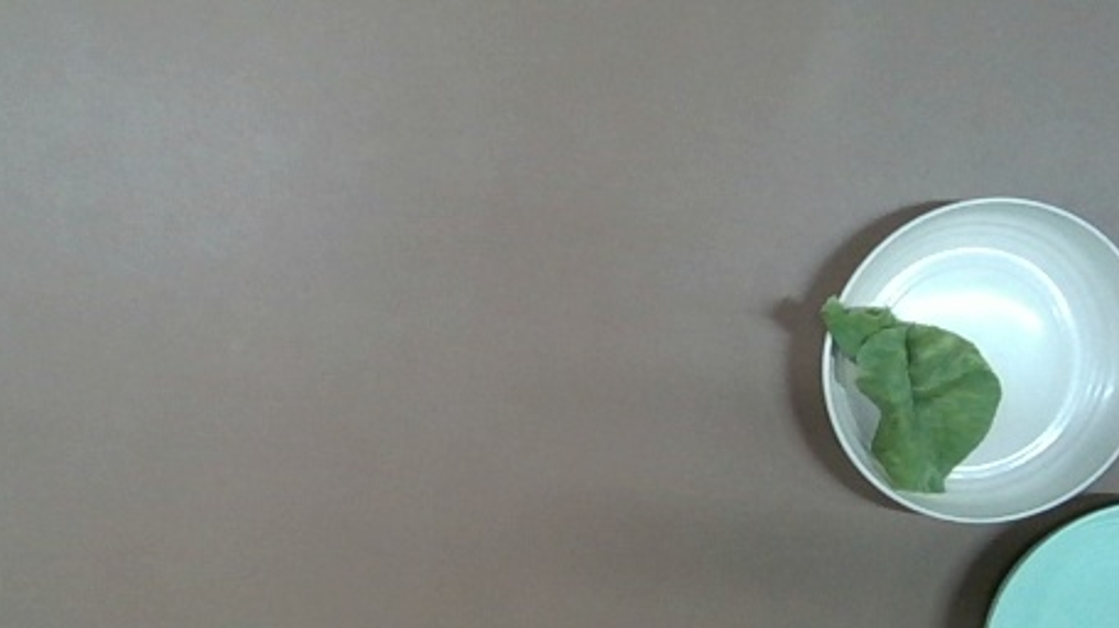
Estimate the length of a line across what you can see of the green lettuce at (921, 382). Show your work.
Physical span ≈ 7.2 cm
Endpoints: (872, 401), (984, 359)
Span in the image = √((984 - 872)² + (401 - 359)²) = 120 px
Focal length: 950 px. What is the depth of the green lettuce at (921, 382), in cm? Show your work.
Distance from the camera = focal length · physical span / span in the image = 950 · 7.2 / 120 = 57.0 cm
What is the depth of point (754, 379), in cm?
59.9
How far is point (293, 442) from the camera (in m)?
0.610
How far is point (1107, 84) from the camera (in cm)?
57.5
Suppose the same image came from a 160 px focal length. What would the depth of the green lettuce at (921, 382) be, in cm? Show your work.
Distance from the camera = focal length · physical span / span in the image = 160 · 7.2 / 120 = 9.6 cm
